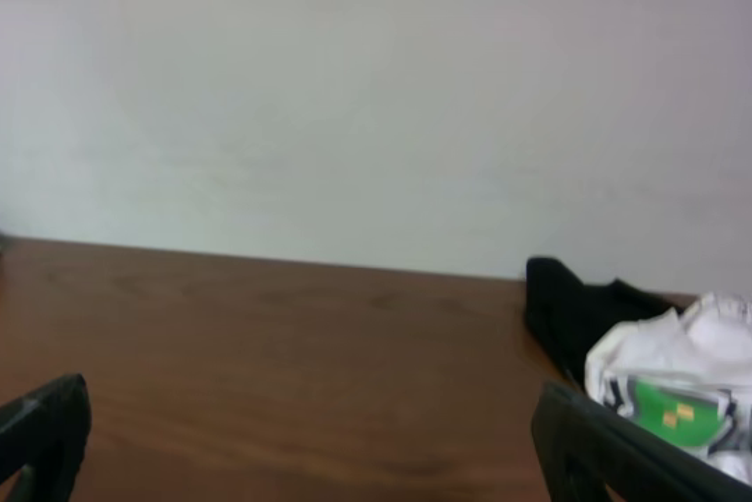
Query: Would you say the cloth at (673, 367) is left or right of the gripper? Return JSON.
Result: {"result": "right"}
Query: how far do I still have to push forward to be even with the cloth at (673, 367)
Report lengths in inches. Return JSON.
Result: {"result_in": 8.2}
